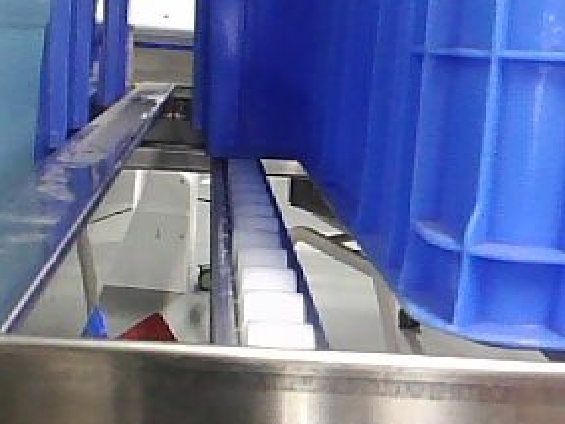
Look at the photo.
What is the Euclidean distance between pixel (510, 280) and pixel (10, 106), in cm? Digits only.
24.9

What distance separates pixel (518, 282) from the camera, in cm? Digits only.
27.2

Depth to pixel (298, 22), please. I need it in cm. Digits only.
66.6

